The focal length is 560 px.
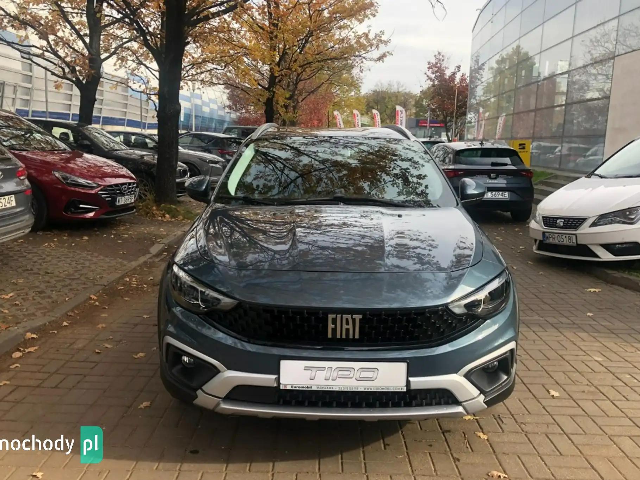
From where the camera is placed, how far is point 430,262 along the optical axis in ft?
9.47

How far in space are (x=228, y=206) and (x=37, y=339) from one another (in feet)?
6.80

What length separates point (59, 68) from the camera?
14.3 meters

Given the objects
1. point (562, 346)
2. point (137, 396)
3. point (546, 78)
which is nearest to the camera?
point (137, 396)

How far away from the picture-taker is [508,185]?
11.0 metres

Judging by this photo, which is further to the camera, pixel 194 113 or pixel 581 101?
pixel 194 113

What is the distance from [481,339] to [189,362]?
4.61ft

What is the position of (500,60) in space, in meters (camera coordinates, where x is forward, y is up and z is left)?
(28.77, 9.11, -9.15)

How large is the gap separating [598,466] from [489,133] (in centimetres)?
2976

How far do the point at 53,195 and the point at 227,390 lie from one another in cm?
638

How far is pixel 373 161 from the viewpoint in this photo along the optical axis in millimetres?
4278

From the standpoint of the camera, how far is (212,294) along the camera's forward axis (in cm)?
272

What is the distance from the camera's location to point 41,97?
26.2 m

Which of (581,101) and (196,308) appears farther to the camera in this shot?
(581,101)

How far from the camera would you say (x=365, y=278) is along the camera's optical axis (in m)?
2.72

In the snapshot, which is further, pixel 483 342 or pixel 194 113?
pixel 194 113

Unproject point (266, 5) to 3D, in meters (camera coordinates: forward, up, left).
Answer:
(17.25, 7.18, 1.63)

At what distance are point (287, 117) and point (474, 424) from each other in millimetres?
20460

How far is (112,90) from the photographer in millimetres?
32070

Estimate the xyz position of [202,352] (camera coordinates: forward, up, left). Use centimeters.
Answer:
(265, -53, 55)

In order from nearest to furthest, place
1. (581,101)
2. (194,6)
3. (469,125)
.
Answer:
(194,6) → (581,101) → (469,125)

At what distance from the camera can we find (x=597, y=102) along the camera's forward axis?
17250mm

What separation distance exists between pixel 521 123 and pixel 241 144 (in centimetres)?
2231
